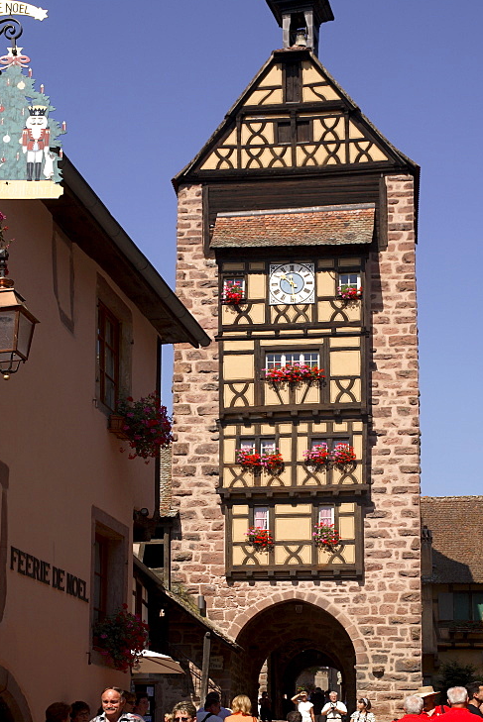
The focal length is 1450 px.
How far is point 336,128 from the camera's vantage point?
3002 cm

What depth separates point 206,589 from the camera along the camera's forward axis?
28.6m

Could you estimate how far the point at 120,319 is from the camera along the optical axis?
1505 cm

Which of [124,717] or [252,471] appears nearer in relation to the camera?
[124,717]

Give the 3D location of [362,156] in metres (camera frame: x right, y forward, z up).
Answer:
(2.48, 29.84, 4.19)

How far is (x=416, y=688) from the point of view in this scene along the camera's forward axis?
27.4 m

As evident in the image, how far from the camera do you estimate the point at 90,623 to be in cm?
1341

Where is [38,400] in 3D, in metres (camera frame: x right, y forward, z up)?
(-1.67, 11.89, -0.33)

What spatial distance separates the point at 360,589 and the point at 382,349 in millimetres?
4782

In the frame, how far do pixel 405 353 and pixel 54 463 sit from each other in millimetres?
17096

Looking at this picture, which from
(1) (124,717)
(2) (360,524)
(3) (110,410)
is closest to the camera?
(1) (124,717)

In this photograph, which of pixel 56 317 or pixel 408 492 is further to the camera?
pixel 408 492

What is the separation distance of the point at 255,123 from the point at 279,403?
6.09m

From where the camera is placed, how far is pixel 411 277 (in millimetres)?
29077

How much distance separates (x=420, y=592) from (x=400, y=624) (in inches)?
28.4

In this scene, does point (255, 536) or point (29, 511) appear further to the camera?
point (255, 536)

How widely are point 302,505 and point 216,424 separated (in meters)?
2.42

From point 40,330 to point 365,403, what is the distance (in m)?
16.8

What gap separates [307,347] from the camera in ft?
94.1

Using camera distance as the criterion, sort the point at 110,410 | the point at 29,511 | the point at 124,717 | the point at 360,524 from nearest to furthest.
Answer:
the point at 124,717
the point at 29,511
the point at 110,410
the point at 360,524

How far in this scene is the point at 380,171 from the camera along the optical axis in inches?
1169

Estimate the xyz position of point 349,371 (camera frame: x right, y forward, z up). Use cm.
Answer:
(213, 2848, -21)

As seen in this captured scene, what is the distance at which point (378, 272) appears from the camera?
29.2 m
